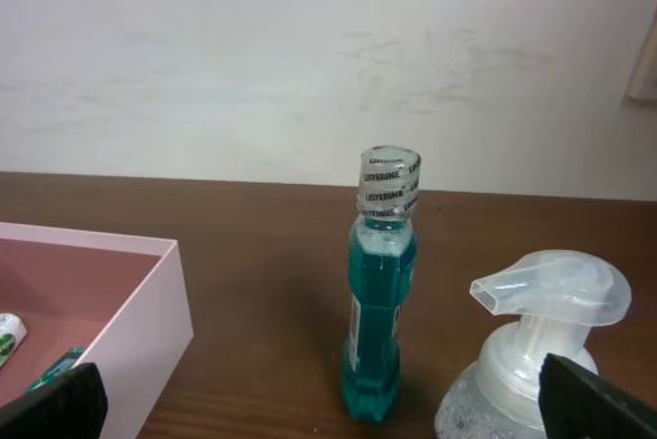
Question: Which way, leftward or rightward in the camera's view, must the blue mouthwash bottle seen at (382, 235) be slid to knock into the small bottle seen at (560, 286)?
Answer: rightward

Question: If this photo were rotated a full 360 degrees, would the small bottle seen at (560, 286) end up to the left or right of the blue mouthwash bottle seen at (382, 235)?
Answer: right

